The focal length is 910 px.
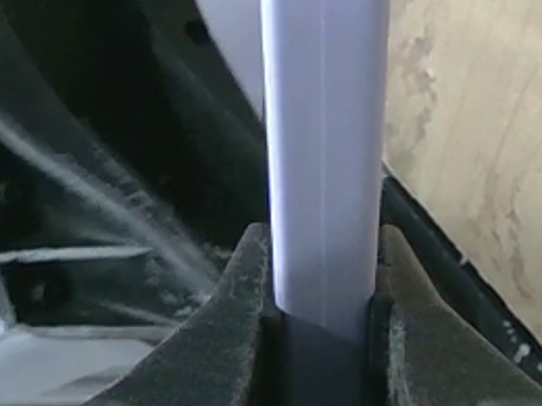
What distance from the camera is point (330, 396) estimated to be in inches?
3.97

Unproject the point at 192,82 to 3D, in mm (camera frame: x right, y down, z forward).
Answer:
(-20, -32, 239)

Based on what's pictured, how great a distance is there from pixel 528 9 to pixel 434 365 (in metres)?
0.312

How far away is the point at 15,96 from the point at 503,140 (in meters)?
0.240

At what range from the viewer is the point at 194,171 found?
23.4 centimetres

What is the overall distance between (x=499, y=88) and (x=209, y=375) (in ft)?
1.093

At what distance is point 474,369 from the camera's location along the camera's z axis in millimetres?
88

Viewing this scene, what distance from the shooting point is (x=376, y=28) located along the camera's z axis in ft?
0.284

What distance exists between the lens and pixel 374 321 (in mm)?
102

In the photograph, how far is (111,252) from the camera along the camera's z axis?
220 mm

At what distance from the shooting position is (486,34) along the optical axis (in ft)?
1.333

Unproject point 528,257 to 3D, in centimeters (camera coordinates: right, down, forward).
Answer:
(10.8, 2.3, 37.4)

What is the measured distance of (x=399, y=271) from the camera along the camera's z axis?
0.120 meters

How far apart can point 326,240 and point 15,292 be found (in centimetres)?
15.6

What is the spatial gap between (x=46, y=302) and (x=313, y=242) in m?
0.155

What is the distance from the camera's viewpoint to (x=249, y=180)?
9.09 inches

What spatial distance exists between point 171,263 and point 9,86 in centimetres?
5.8

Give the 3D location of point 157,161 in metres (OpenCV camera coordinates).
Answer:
(-0.029, -0.011, 0.237)
